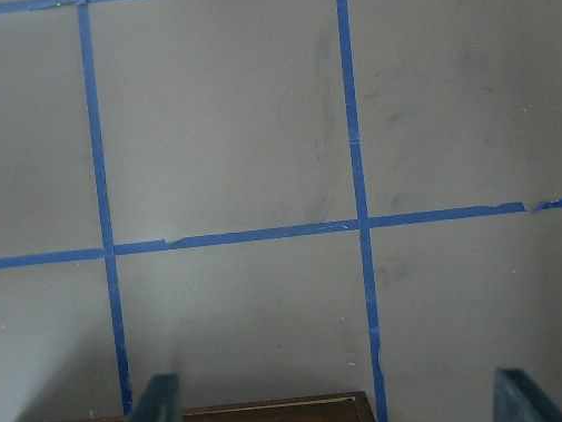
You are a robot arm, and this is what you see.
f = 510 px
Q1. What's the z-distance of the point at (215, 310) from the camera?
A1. 0.504 meters.

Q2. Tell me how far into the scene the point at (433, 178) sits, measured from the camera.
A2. 0.487 meters.

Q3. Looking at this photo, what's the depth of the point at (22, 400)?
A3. 0.519 meters.

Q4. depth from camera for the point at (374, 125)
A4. 0.485 meters.

